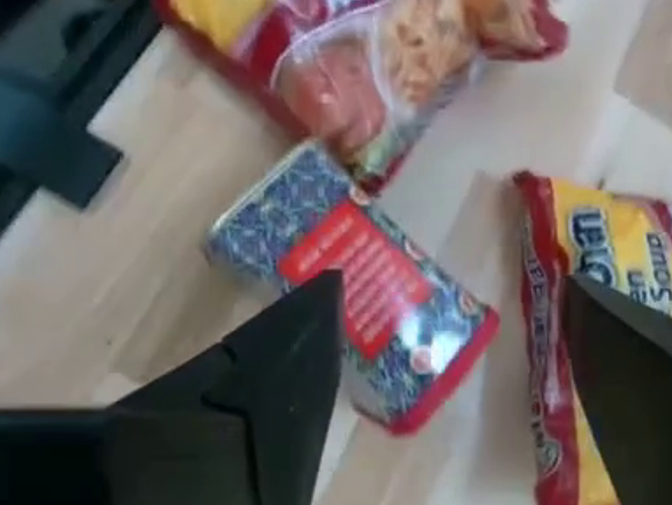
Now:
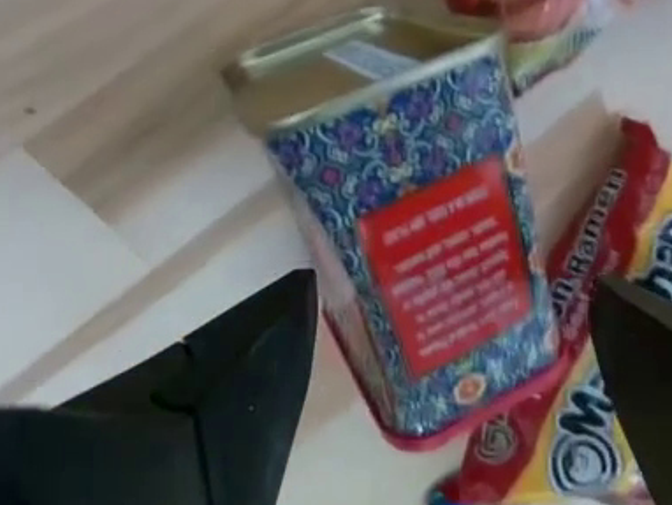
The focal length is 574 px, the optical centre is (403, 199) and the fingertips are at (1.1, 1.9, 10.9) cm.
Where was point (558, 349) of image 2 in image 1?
[481, 311]
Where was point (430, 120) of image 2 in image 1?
[292, 195]
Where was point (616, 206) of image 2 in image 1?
[534, 231]
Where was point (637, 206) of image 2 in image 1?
[547, 222]
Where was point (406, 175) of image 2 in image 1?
[294, 230]
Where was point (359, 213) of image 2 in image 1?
[276, 260]
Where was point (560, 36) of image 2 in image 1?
[384, 133]
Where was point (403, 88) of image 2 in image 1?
[268, 184]
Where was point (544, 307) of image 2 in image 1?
[444, 282]
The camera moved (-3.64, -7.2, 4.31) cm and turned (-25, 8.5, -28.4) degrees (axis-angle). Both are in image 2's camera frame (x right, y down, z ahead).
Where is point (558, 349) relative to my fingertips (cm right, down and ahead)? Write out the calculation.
Same point in image 1: (481, 311)
Lens distortion: small
Without the rotation = (481, 311) rotated by (25, -8.5, 28.4) degrees = (397, 69)
Disparity in y = 69 − 349 = -280 px
Pixels from centre = 69 − 199 = -130 px
Depth = (focal length × move down − pixels from centre × move ahead) ÷ disparity = (574 × (-7.2) − (-130) × 4.31) ÷ (-280) = (-4132.8 − (-560.3)) ÷ (-280) = -3572.5 ÷ (-280) = 12.8 cm
Right of the camera = (x − centre x) × depth ÷ focal length = (558 − 403) × 12.8 ÷ 574 = 3.5 cm
Down from the camera = (y − centre y) × depth ÷ focal length = (349 − 199) × 12.8 ÷ 574 = 3.3 cm
From the fingertips = (right, down, depth) − fingertips = (3.5, 3.3, 12.8) − (1.1, 1.9, 10.9) = (2.4, 1.4, 1.9) cm
If I closed now, would that point be between the fingertips? no
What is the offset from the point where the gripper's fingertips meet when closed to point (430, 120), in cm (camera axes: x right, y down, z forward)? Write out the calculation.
Same point in image 1: (292, 195)
Lens distortion: small
Without the rotation = (292, 195) rotated by (25, -8.5, 28.4) degrees = (269, -158)
Disparity in y = -158 − 120 = -278 px
Pixels from centre = -158 − 199 = -357 px
Depth = (focal length × move down − pixels from centre × move ahead) ÷ disparity = (574 × (-7.2) − (-357) × 4.31) ÷ (-278) = (-4132.8 − (-1538.67)) ÷ (-278) = -2594.13 ÷ (-278) = 9.3 cm
Right of the camera = (x − centre x) × depth ÷ focal length = (430 − 403) × 9.3 ÷ 574 = 0.4 cm
Down from the camera = (y − centre y) × depth ÷ focal length = (120 − 199) × 9.3 ÷ 574 = -1.3 cm
From the fingertips = (right, down, depth) − fingertips = (0.4, -1.3, 9.3) − (1.1, 1.9, 10.9) = (-0.7, -3.2, -1.6) cm
If I closed now, would that point be between the fingertips? no
